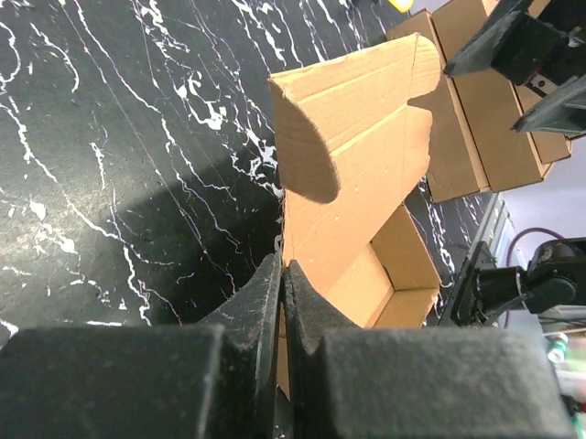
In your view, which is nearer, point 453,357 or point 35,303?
point 453,357

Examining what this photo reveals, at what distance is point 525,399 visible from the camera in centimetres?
2.9

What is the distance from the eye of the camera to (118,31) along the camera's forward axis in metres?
0.228

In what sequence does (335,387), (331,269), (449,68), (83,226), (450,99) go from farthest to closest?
(450,99), (449,68), (331,269), (83,226), (335,387)

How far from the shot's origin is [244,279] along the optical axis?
0.829 feet

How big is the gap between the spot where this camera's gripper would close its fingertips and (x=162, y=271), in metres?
0.097

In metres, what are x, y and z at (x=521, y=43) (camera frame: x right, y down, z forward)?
(0.211, -0.161, 0.319)

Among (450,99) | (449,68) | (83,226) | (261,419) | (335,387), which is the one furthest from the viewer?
(450,99)

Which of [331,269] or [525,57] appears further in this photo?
[525,57]

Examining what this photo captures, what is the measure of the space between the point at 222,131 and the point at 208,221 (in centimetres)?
7.3

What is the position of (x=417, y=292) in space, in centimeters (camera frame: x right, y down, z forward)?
(12.9, 6.9, 35.4)

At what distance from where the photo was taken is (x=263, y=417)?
68 millimetres

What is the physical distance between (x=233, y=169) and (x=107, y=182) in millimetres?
92

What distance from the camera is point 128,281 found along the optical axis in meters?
0.198

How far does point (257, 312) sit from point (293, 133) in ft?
0.235

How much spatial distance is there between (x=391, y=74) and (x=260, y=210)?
0.432ft

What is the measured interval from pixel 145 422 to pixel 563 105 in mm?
345

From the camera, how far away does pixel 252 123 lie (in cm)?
29.3

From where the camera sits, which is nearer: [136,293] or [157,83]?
[136,293]

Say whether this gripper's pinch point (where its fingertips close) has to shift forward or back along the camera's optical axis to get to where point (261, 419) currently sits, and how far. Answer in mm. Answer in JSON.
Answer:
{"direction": "back", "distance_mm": 81}

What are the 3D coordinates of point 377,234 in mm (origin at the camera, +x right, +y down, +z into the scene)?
(90, 12, 353)

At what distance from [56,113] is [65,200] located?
49 mm

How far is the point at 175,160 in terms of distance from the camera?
0.236 metres

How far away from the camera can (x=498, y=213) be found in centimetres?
71.5

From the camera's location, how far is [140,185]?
0.216 metres

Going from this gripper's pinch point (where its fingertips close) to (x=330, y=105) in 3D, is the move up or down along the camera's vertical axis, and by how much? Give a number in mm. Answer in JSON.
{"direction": "up", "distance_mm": 73}

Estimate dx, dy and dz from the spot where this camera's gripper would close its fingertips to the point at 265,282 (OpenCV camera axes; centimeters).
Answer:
(-0.5, 0.0, -3.8)
